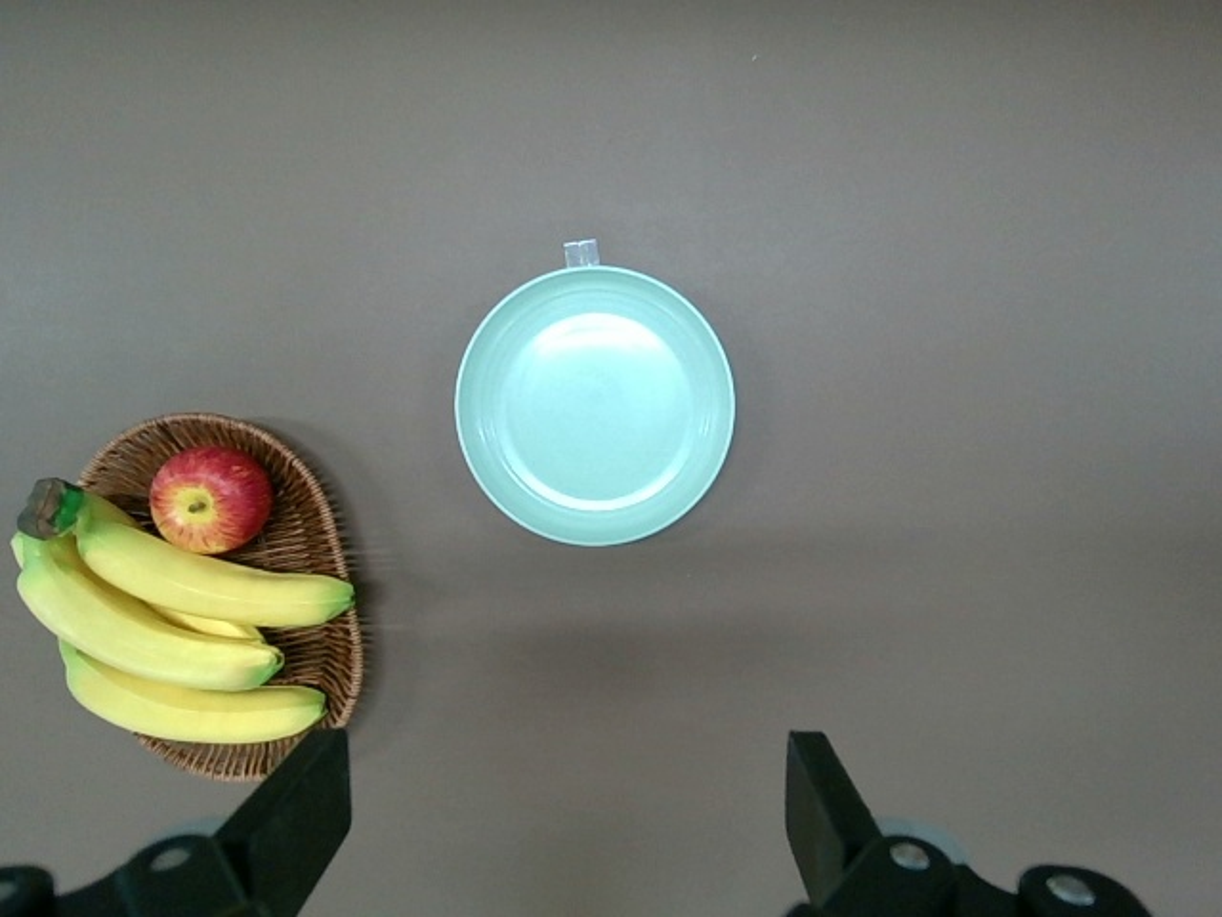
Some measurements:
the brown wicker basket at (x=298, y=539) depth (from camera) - 21.8 inches
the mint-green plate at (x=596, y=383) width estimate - 7.8 inches
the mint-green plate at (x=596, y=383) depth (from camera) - 21.3 inches
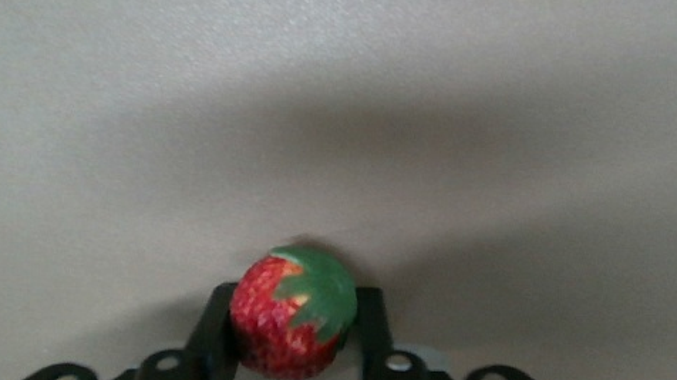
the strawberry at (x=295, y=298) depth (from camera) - 5.3 inches
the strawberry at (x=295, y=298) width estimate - 1.2 inches
